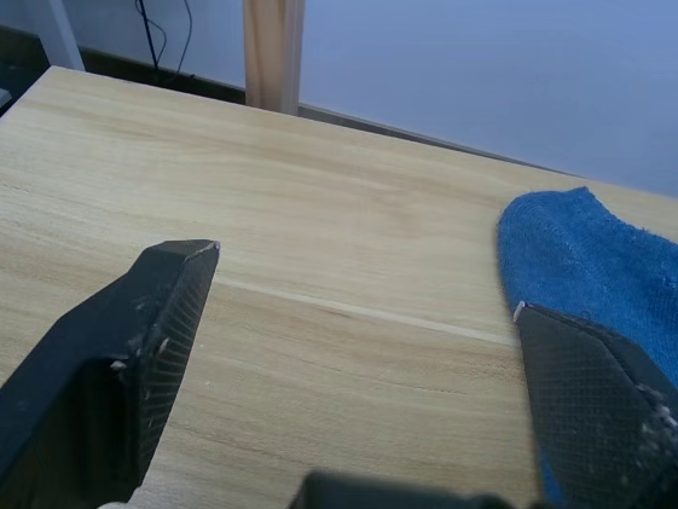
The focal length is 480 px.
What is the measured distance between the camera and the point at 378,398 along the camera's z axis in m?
0.183

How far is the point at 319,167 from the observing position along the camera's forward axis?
26.3 centimetres

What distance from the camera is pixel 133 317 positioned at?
0.065 metres

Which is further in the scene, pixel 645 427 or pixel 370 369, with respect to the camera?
pixel 370 369

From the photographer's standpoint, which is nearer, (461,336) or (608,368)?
(608,368)

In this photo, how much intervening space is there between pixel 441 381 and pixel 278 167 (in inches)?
5.56

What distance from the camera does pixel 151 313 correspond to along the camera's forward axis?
2.59 inches

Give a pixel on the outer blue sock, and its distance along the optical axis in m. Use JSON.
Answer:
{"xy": [631, 288], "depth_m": 0.227}

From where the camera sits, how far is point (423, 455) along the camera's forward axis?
0.172m

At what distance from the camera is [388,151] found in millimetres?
274

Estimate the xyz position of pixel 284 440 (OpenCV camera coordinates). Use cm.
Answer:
(-2.0, 6.7, 17.0)

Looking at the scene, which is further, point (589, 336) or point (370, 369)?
point (370, 369)

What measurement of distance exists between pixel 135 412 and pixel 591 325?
0.244ft

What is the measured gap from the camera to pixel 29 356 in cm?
6.2

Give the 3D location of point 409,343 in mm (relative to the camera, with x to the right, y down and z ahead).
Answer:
(29, 38, 199)

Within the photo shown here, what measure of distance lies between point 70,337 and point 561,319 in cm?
8.1

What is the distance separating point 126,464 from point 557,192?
261 mm

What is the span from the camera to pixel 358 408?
0.592 ft
